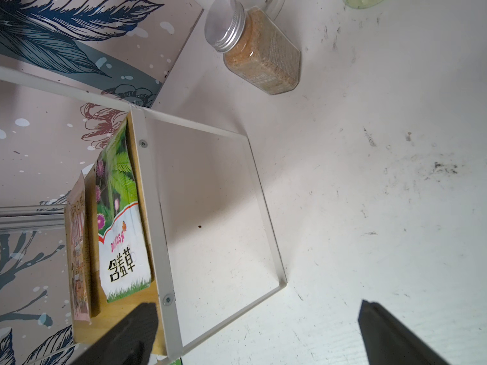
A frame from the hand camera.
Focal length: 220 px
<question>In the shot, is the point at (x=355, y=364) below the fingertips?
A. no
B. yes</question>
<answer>B.</answer>
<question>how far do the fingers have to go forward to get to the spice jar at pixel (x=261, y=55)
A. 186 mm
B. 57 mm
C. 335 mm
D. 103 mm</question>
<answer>A.</answer>
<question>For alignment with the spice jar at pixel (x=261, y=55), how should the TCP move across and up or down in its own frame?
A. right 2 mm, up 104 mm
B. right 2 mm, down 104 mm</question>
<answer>A.</answer>
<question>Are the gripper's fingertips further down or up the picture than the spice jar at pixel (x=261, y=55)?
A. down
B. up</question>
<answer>A.</answer>
